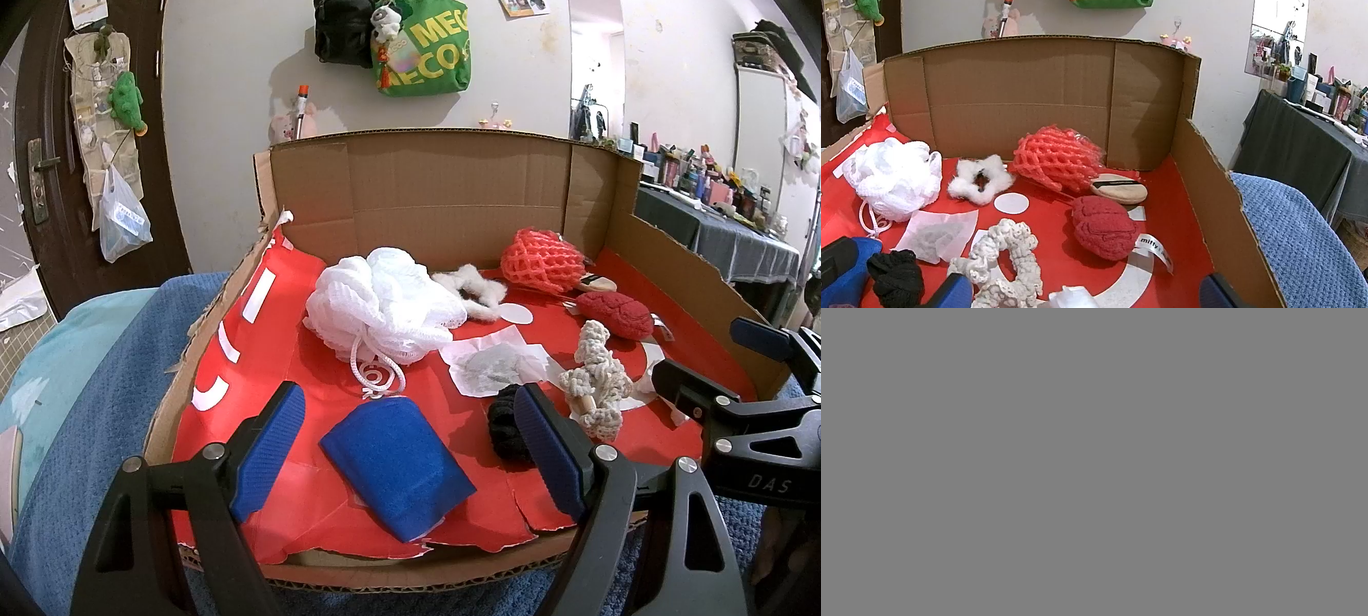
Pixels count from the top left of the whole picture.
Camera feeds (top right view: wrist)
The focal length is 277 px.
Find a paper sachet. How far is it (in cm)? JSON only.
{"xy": [940, 234], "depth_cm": 18.4}
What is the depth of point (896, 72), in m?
0.251
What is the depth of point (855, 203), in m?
0.207
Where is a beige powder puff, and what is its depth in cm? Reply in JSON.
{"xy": [1119, 190], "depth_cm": 23.4}
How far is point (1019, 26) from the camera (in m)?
1.027
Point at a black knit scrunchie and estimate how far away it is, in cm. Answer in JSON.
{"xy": [896, 282], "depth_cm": 12.9}
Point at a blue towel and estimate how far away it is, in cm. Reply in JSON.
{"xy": [1308, 266], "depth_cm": 18.7}
